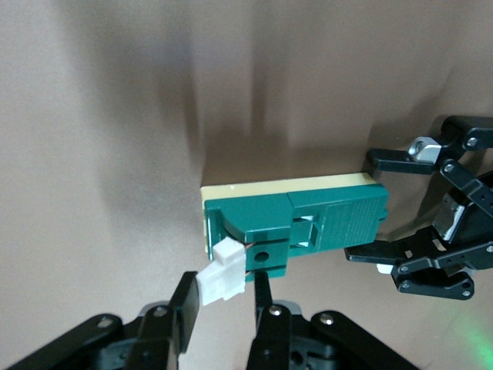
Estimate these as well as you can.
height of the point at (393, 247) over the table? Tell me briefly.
It's 19 millimeters up.

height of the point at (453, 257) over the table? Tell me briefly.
It's 48 millimeters up.

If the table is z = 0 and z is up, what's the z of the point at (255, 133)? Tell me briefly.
Its height is 0 millimeters.

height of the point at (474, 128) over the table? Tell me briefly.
It's 36 millimeters up.

